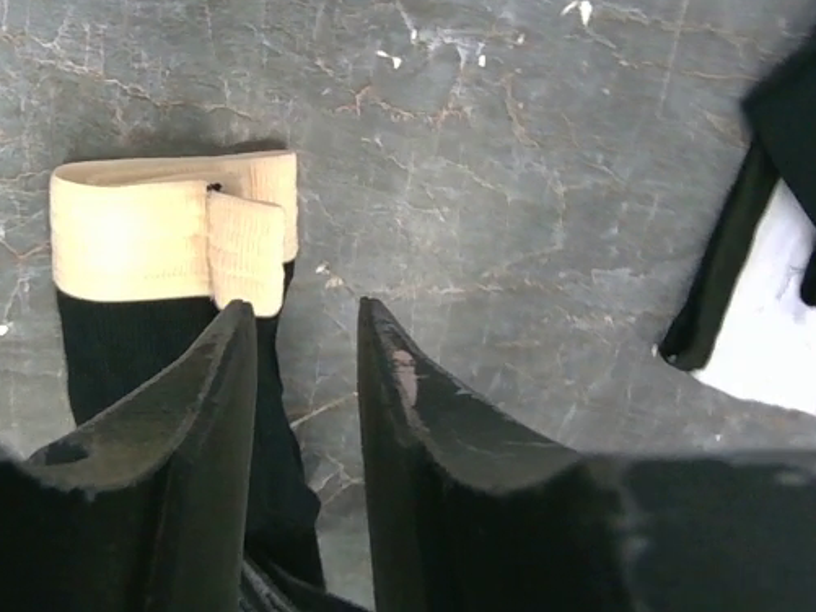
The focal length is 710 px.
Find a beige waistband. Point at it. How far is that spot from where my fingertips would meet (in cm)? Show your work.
Where the fingertips would meet: pixel (304, 316), depth: about 14.9 cm
Beige waistband: pixel (175, 227), depth: about 20.1 cm
Ahead = object depth - fingertip depth = 20.1 - 14.9 = 5.2 cm
Right of the fingertips: about -3.8 cm
Down from the fingertips: about -1.9 cm
Total distance = sqrt(ahead^2 + right^2 + down^2) = sqrt(5.2^2 + (-3.8)^2 + (-1.9)^2) = 6.7 cm
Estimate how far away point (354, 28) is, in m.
0.22
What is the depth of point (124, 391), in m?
0.23
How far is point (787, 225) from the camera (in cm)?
30.2
